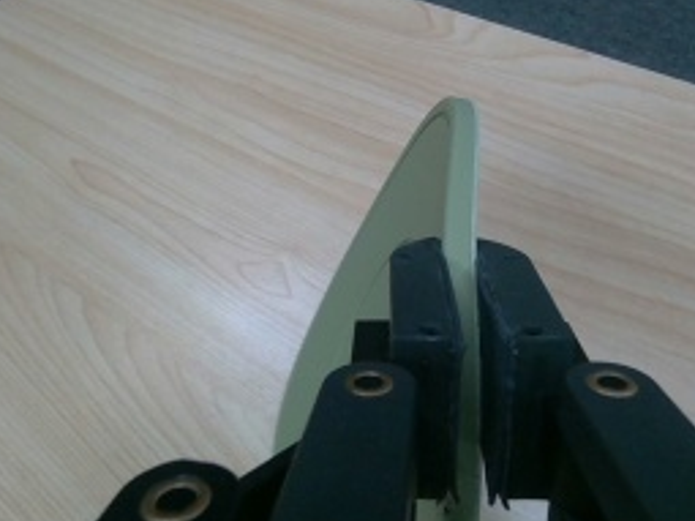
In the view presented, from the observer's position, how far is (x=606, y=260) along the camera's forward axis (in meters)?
0.238

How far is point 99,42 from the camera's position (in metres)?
0.374

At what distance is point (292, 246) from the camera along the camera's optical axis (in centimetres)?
27.4

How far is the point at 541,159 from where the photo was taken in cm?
26.8

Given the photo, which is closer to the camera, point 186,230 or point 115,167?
point 186,230

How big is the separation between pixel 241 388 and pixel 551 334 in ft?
0.621

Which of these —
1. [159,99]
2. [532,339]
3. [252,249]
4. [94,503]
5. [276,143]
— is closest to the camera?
[532,339]

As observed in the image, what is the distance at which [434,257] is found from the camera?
0.106m

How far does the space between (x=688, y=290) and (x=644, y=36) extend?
3.263 feet

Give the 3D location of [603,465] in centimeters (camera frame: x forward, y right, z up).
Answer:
(5.9, 2.6, -2.1)

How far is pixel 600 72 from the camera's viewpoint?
0.286m

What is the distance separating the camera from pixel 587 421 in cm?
6.3

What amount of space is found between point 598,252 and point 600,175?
0.130 feet

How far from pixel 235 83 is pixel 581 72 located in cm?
18.5

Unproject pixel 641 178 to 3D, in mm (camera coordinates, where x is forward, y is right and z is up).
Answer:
(252, 131, 36)

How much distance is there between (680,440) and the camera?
5.9 cm

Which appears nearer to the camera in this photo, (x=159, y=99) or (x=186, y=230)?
(x=186, y=230)
